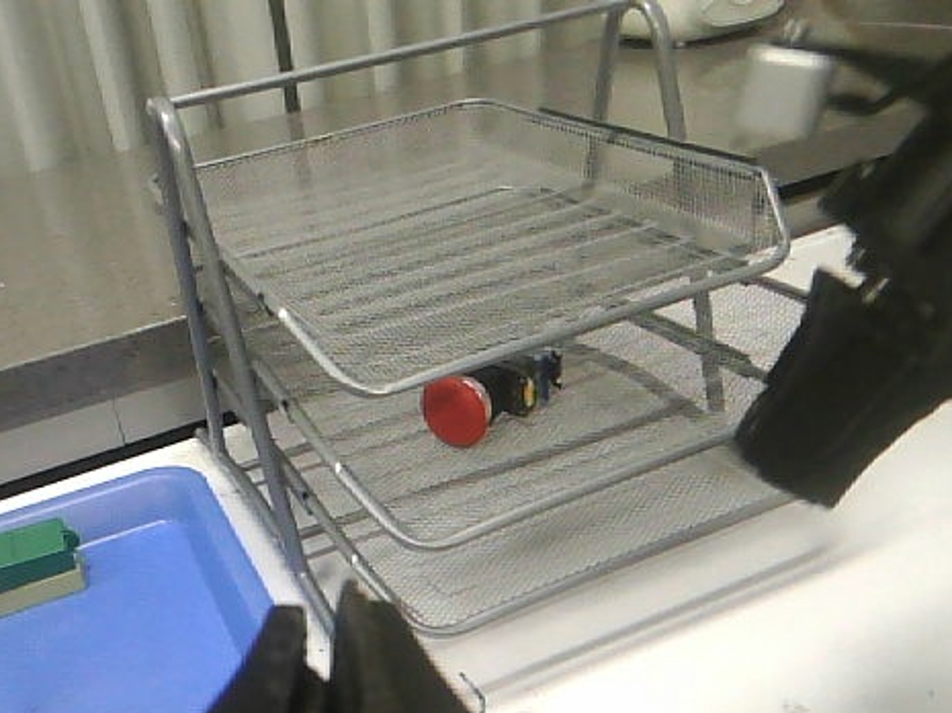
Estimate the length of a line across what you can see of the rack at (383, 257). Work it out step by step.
True size ≈ 35.4 cm
Edge pixels: (202, 389), (778, 260)
Apparent size = √((778 - 202)² + (389 - 260)²) = 590 px
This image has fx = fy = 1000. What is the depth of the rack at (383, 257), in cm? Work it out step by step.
Distance = focal length × true size / apparent size = 1000 × 35.4 / 590 = 60.0 cm
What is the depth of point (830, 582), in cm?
51.0
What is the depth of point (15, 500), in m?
0.71
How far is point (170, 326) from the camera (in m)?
0.72
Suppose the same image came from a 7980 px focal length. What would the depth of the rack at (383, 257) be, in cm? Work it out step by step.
Distance = focal length × true size / apparent size = 7980 × 35.4 / 590 = 478.8 cm
